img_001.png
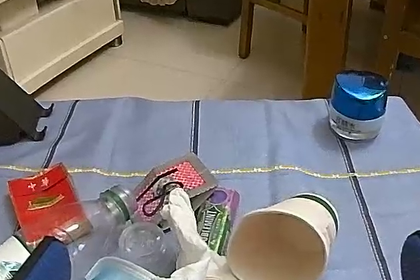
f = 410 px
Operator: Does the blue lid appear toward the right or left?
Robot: right
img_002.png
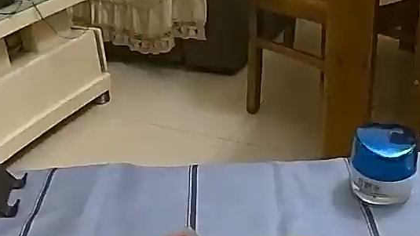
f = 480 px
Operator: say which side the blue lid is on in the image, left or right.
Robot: right
